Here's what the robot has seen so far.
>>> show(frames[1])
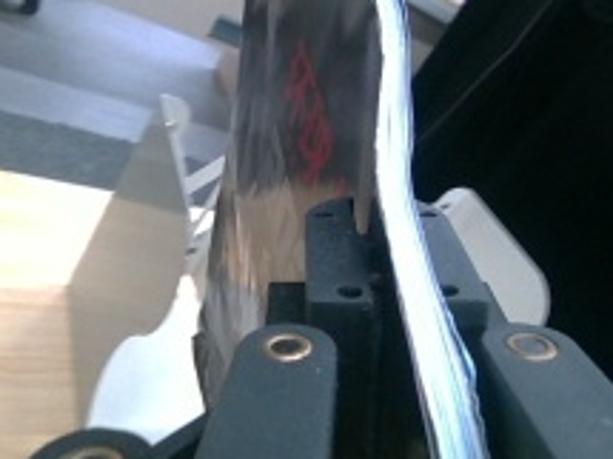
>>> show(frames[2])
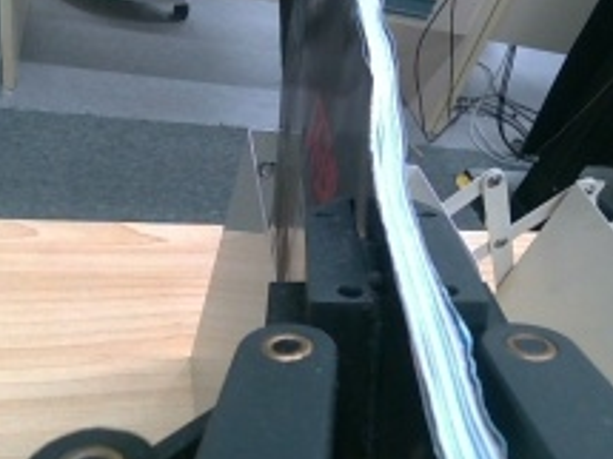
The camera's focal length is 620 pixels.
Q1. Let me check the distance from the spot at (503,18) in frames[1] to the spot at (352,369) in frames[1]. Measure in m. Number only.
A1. 1.64

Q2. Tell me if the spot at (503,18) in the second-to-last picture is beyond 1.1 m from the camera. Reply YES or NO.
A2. YES

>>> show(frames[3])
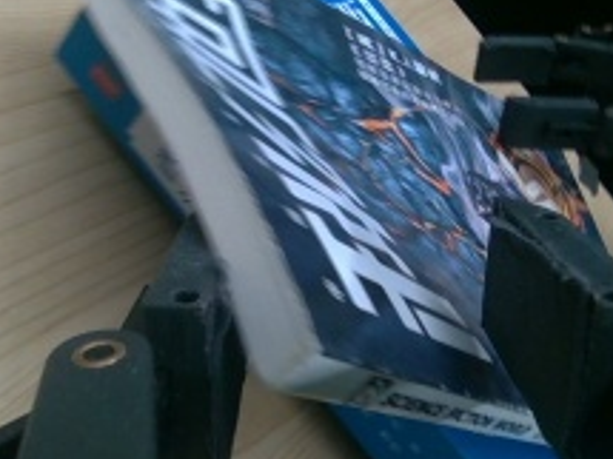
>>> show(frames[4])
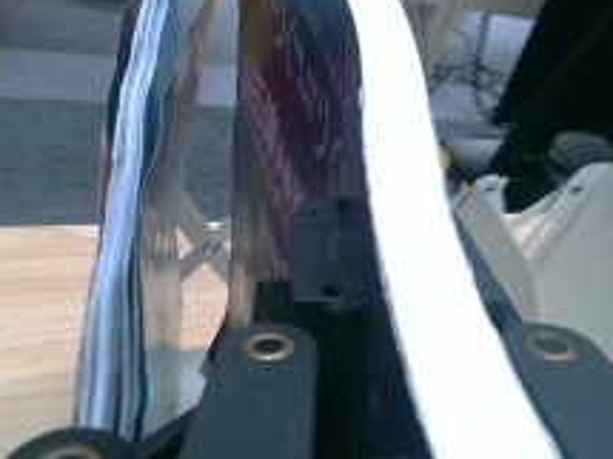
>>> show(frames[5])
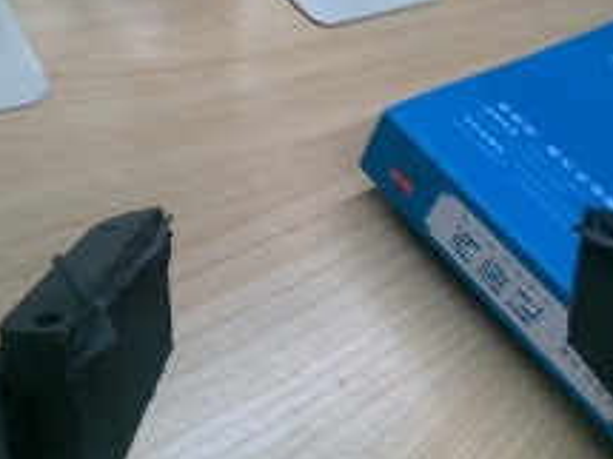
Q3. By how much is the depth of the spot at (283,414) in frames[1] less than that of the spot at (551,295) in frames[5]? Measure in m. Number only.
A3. 0.12

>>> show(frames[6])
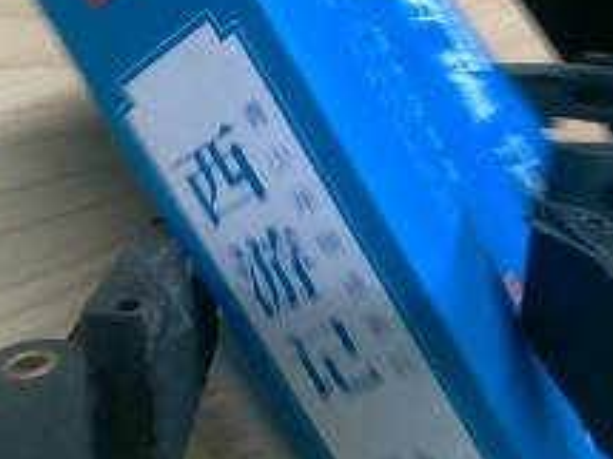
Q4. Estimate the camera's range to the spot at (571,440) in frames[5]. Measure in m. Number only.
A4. 0.20

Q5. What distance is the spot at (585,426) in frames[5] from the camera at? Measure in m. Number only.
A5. 0.21

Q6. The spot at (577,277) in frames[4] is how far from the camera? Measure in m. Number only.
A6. 0.42

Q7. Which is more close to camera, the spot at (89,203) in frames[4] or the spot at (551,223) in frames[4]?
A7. spot at (551,223) in frames[4]

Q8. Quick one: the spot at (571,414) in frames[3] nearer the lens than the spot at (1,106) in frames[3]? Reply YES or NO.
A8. YES

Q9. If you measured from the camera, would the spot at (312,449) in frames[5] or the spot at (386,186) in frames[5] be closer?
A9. spot at (312,449) in frames[5]

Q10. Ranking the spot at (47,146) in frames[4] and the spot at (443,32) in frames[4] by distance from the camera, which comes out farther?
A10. spot at (443,32) in frames[4]

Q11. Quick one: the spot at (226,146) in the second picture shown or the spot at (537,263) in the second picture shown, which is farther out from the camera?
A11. spot at (226,146) in the second picture shown

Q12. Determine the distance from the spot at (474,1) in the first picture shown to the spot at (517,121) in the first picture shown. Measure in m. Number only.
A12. 0.36

